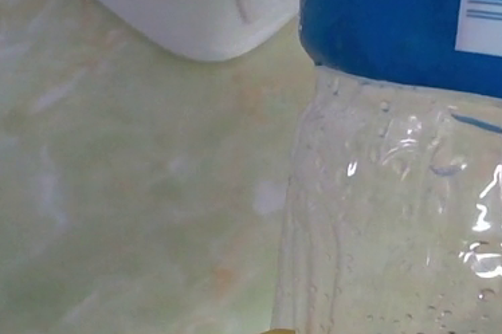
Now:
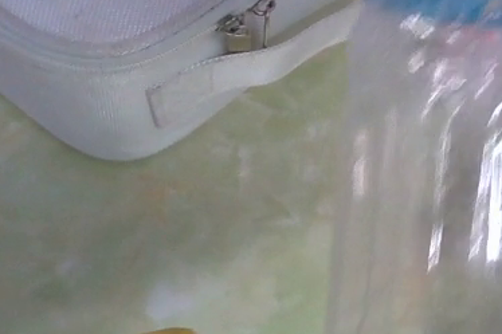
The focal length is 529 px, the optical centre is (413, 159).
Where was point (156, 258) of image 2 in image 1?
[257, 155]
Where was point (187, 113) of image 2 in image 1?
[273, 6]
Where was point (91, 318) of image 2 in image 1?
[204, 212]
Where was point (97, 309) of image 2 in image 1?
[208, 204]
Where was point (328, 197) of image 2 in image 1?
hidden
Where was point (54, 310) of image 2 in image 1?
[170, 205]
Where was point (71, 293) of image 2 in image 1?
[184, 189]
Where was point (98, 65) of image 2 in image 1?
out of view
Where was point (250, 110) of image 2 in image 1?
hidden
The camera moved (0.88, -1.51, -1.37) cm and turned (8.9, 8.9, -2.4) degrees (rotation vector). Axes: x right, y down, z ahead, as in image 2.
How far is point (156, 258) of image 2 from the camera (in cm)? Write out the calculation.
Match in image 1: (257, 155)
Lens distortion: small
Without the rotation = (257, 155) rotated by (-8.9, -8.9, 2.4) degrees = (159, 231)
Parallax in y = 231 - 258 = -27 px
Pixels from centre = 231 - 159 = 72 px
Depth = (focal length * move down - pixels from centre * move ahead) / parallax = (529 * (-1.51) - 72 * (-1.37)) / (-27) = (-798.79 - (-98.64)) / (-27) = -700.15 / (-27) = 25.9 cm
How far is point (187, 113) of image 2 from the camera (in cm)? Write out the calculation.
Match in image 1: (273, 6)
Lens distortion: small
Without the rotation = (273, 6) rotated by (-8.9, -8.9, 2.4) degrees = (192, 79)
Parallax in y = 79 - 113 = -34 px
Pixels from centre = 79 - 159 = -80 px
Depth = (focal length * move down - pixels from centre * move ahead) / parallax = (529 * (-1.51) - (-80) * (-1.37)) / (-34) = (-798.79 - 109.6) / (-34) = -908.39 / (-34) = 26.7 cm
